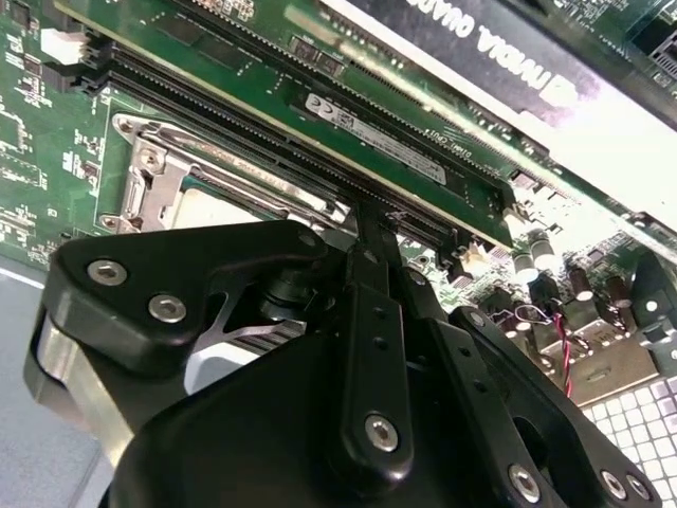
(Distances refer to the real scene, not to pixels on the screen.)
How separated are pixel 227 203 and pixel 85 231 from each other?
0.085 m

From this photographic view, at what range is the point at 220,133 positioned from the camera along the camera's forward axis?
5.62 inches

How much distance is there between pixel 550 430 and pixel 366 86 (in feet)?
0.343

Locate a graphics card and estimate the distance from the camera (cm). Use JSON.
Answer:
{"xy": [508, 64], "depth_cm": 5.4}

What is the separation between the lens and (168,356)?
0.221ft

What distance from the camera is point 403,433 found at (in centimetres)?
6.5

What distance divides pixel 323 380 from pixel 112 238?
47mm

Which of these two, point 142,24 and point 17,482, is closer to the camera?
point 142,24

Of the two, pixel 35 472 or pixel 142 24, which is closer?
pixel 142 24

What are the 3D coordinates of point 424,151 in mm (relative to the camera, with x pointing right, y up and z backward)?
(28, 32, -134)

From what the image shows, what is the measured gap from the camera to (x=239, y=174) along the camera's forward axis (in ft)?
0.515

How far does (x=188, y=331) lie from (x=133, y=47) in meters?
0.071

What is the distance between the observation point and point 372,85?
12.8 cm

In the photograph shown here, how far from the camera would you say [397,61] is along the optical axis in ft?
0.186

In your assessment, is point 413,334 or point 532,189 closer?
point 413,334

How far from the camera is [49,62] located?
0.119 meters

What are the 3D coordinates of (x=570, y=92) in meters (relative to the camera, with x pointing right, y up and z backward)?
(0.031, 0.021, -0.055)

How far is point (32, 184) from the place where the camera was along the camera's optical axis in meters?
0.177
